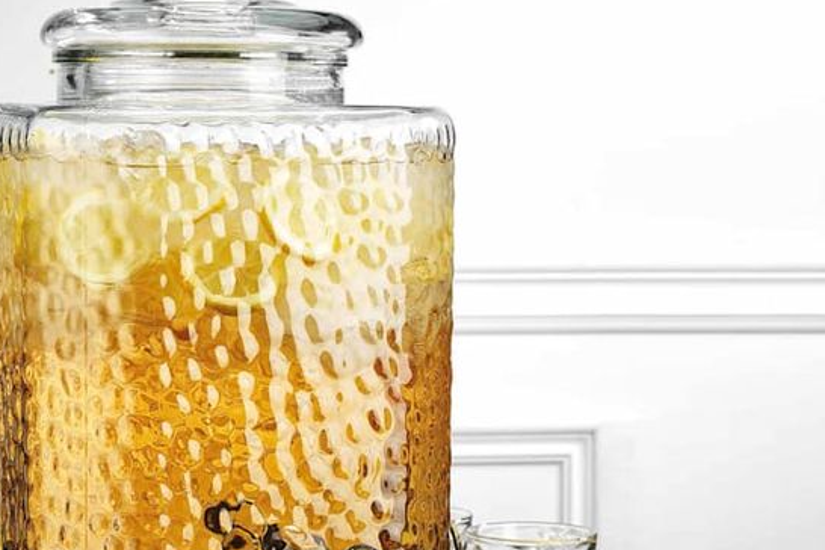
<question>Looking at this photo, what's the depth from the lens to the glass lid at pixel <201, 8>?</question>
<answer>1.48 m.</answer>
